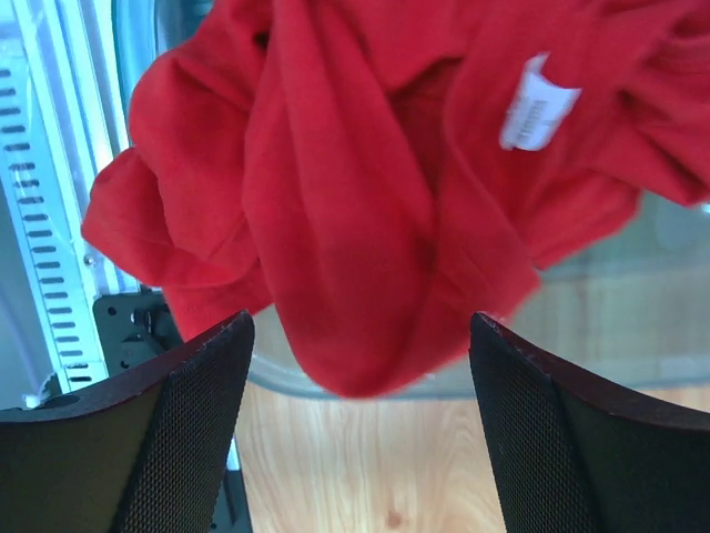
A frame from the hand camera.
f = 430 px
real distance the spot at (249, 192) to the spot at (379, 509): 27.4 cm
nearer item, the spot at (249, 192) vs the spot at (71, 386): The spot at (249, 192)
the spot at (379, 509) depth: 32.8 cm
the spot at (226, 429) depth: 12.0 cm
